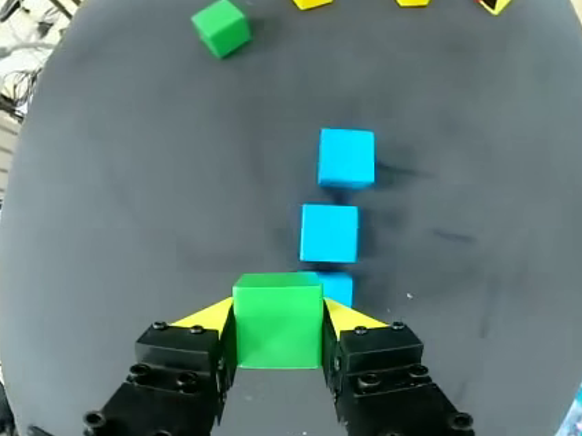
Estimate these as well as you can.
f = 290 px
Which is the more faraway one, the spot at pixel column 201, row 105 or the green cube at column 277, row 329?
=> The spot at pixel column 201, row 105.
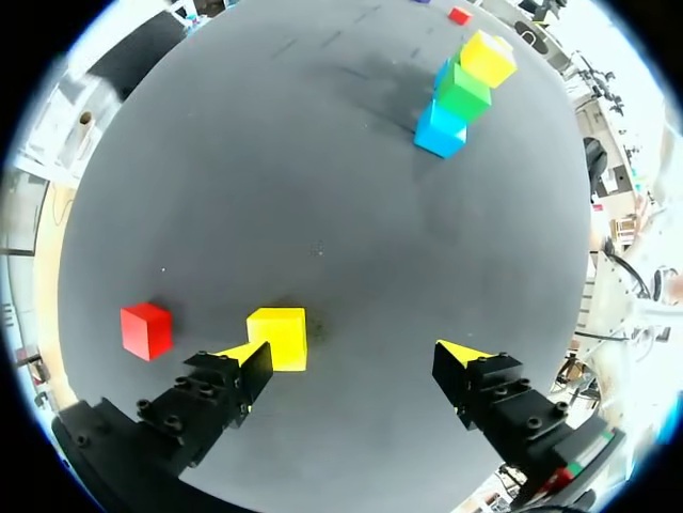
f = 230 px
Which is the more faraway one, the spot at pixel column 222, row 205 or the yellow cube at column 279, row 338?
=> The spot at pixel column 222, row 205.
